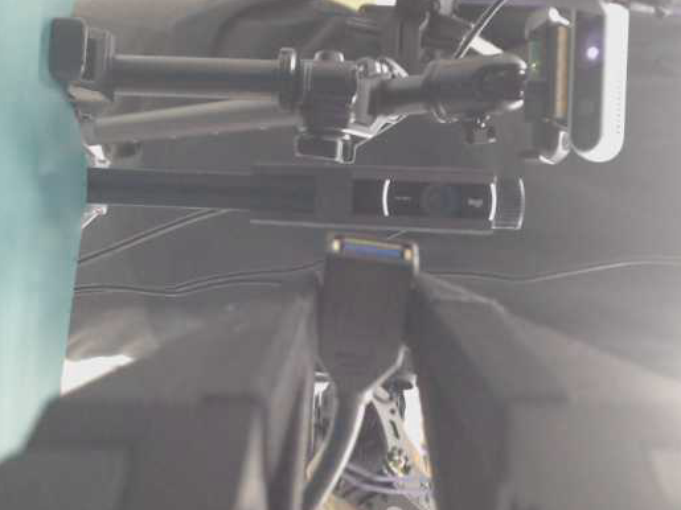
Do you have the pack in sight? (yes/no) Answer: No
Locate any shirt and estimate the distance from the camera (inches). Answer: Shirt not visible
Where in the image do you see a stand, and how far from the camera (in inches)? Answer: <196, 75>, 20.6 inches
